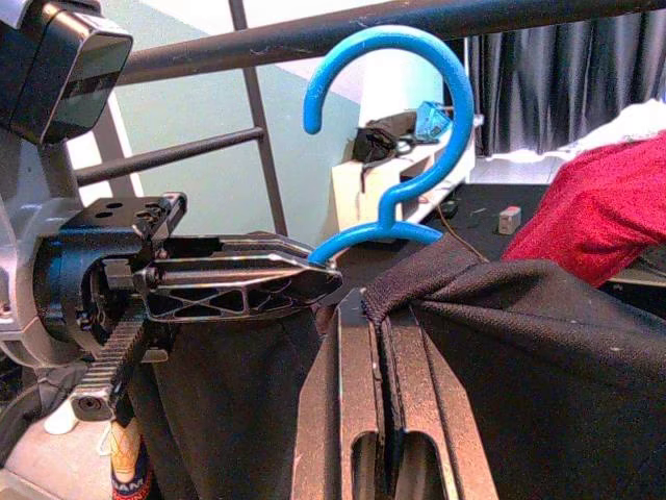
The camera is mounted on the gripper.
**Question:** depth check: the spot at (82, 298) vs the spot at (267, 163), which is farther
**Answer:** spot at (267, 163)

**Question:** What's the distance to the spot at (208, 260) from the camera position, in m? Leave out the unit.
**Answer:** 0.143

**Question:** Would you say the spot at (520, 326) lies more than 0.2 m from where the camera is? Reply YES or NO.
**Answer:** NO

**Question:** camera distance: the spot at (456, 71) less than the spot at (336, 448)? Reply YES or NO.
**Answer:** NO

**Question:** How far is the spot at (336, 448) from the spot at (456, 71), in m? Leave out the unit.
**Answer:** 0.107

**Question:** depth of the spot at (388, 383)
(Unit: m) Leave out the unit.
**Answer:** 0.075

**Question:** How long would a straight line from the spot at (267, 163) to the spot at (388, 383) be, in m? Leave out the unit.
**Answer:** 0.713

